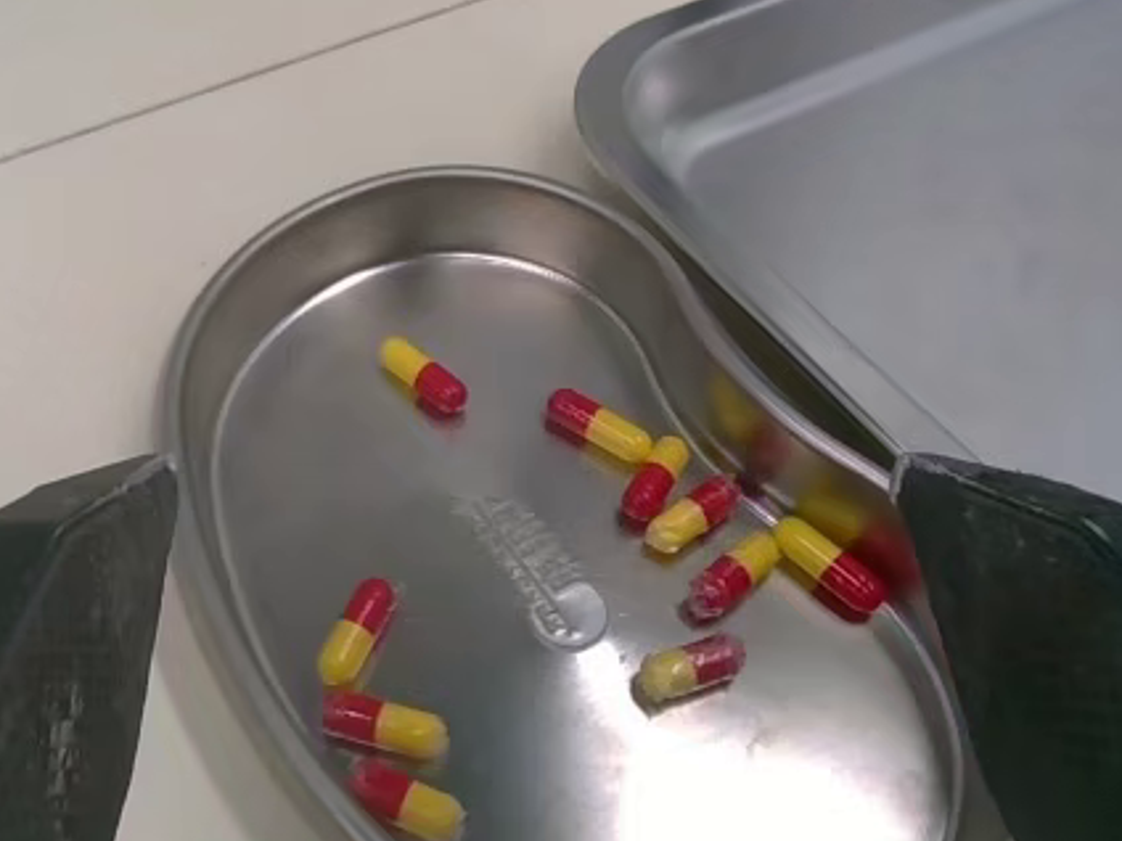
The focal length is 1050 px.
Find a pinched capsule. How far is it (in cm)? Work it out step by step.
Location: (440, 395)
Opposite edges: (381, 346), (462, 410)
Apparent size = sqrt((462 - 381)^2 + (410 - 346)^2) = 103 px
Physical size ≈ 2.2 cm
Depth = focal length * physical size / apparent size = 1050 * 2.2 / 103 = 22.4 cm
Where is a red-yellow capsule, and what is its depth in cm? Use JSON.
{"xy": [734, 575], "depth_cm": 18.5}
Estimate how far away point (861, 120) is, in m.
0.279
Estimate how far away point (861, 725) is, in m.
0.170
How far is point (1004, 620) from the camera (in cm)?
8.4
